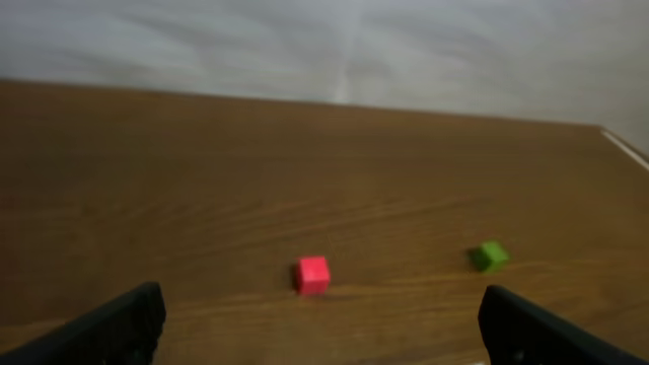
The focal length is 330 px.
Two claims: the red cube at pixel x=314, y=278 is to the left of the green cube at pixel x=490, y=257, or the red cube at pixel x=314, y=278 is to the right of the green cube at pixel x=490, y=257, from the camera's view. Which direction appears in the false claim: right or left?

right

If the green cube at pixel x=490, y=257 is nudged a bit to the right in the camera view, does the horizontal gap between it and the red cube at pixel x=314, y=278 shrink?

no

